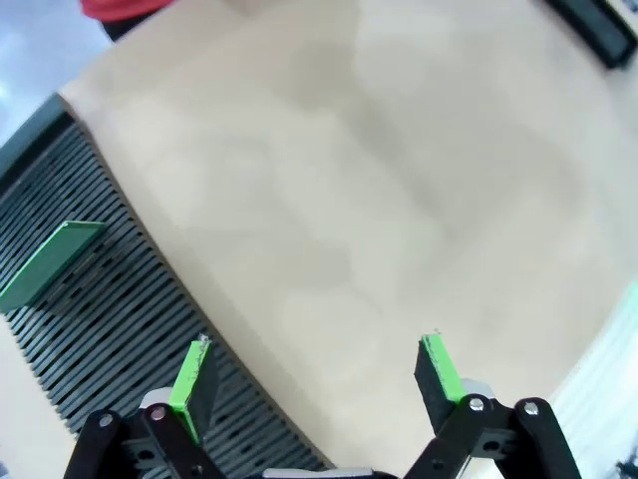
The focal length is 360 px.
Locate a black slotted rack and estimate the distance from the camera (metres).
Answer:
[101, 340], 0.255 metres

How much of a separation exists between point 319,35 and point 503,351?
360 mm

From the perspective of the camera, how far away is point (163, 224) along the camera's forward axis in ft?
0.96

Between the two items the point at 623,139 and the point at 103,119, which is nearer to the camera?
the point at 103,119

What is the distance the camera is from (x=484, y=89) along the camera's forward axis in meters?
0.33

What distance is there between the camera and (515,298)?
0.30 m

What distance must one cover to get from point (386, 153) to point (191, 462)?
291mm

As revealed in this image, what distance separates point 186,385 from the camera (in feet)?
0.34

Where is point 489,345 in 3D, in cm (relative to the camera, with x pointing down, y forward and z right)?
(9.2, 29.6, 15.6)

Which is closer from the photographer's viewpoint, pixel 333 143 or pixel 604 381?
pixel 333 143

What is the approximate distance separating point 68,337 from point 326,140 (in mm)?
288

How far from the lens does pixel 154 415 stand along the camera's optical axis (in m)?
0.09

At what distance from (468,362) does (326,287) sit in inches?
5.71

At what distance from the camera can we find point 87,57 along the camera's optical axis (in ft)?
4.05

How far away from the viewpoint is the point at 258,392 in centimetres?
26.2

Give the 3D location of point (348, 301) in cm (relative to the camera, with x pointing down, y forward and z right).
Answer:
(4.7, 29.3, 2.4)

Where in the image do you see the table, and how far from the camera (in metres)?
(379, 200), 0.307 metres

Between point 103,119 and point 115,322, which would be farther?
point 103,119

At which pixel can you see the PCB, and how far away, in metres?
(50, 261), 0.228 metres

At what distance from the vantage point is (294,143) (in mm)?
310
